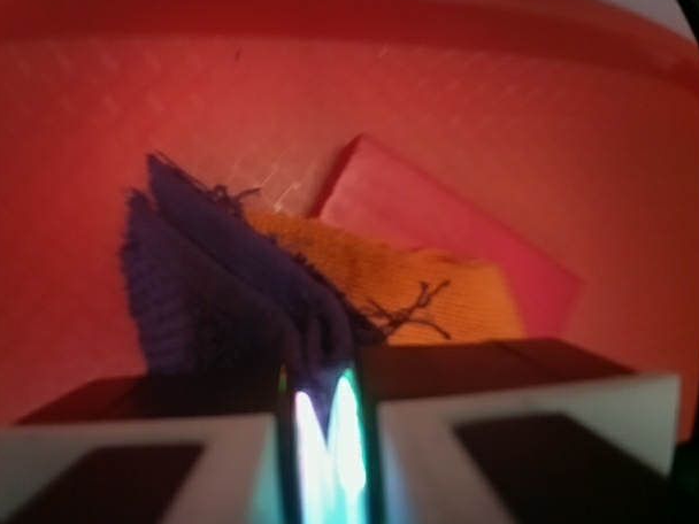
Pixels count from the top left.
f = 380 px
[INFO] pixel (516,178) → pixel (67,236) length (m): 0.131
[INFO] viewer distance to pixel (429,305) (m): 0.097
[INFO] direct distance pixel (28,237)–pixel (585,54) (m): 0.177
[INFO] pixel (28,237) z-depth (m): 0.083
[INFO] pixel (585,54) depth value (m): 0.126
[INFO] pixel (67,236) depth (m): 0.086
